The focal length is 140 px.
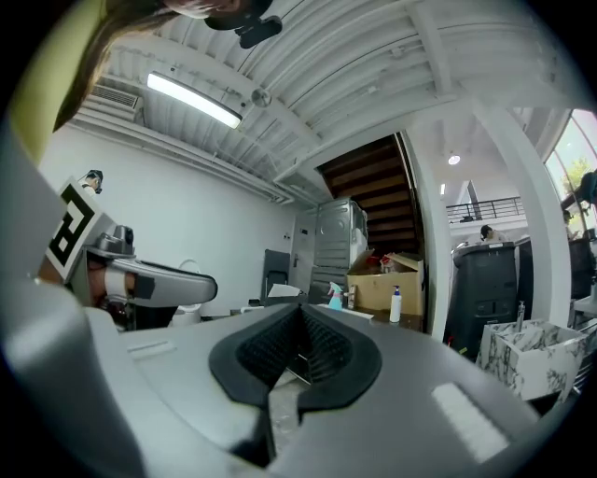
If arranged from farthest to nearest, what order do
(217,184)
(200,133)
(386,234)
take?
(386,234)
(217,184)
(200,133)

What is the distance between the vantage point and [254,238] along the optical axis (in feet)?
8.867

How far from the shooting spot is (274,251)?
2800 millimetres

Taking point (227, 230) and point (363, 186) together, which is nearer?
point (363, 186)

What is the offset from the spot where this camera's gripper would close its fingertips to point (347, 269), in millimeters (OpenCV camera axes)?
(488, 291, 1291)

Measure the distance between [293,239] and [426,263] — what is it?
275.2 centimetres

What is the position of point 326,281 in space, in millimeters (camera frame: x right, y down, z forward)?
(293, 509, 1526)

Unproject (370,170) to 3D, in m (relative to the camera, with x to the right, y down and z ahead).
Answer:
(1.032, -0.969, 1.855)

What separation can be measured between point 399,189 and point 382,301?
1.786 metres

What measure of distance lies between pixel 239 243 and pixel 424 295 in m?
2.974

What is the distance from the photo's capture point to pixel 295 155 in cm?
214.0

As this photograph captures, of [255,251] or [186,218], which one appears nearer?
[186,218]

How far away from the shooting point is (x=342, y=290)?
4.496 ft

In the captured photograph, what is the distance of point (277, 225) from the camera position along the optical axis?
123.58 inches

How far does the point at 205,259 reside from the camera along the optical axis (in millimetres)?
2024

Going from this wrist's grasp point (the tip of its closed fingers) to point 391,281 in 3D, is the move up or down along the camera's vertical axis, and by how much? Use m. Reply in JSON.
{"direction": "down", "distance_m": 0.258}

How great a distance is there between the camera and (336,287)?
69.7cm

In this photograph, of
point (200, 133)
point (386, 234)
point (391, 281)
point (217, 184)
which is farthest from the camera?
point (386, 234)

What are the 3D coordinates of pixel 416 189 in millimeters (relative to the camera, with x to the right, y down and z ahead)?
(2013, -818, 1992)

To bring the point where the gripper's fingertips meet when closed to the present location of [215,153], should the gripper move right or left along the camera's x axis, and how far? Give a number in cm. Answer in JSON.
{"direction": "left", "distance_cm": 126.8}

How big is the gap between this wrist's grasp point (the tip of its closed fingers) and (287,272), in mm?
2967

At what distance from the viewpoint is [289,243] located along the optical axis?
3342 millimetres

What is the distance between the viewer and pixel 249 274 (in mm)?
2541

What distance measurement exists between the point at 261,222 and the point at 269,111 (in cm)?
200.6

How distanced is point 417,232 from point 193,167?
13.346 feet

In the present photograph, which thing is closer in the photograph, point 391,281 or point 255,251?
point 391,281

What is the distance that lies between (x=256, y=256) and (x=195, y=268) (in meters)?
1.118
